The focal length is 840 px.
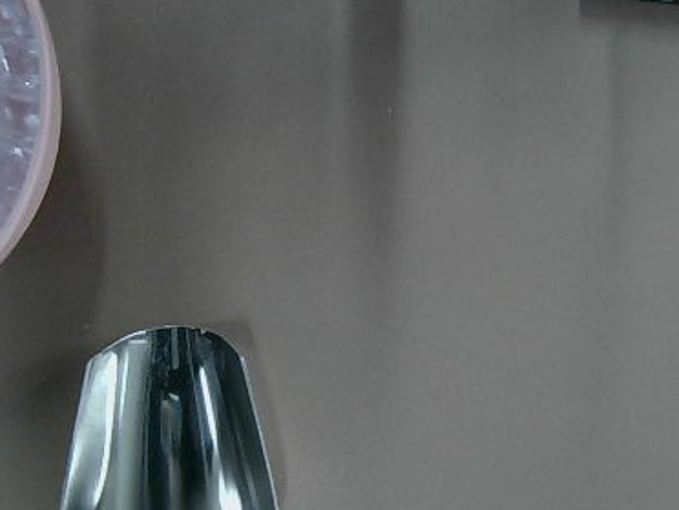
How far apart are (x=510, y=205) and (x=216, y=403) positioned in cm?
16.3

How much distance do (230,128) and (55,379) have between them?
0.463 ft

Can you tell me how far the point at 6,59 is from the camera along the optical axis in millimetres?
337

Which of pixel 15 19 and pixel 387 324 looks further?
pixel 387 324

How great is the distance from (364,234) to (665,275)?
145 millimetres

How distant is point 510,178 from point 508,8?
0.256 ft

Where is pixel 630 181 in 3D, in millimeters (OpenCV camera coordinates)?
(138, -35, 397)

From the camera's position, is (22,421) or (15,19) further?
(22,421)

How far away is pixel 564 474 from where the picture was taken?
1.303 ft

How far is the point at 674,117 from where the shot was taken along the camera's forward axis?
397mm

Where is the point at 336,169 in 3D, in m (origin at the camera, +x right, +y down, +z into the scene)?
(-0.001, -0.040, 0.395)

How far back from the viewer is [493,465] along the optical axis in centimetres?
39.7

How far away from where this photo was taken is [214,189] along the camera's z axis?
0.394 metres

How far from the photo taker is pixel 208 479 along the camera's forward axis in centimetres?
36.8

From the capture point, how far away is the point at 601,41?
1.300 feet

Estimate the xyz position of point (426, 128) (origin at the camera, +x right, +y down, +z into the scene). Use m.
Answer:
(0.040, -0.058, 0.395)

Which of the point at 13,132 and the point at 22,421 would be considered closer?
the point at 13,132

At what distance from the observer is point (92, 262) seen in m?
0.394

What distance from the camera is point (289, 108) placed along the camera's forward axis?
15.52 inches

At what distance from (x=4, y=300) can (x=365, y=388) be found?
17.1 cm

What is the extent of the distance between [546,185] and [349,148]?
9.4 centimetres
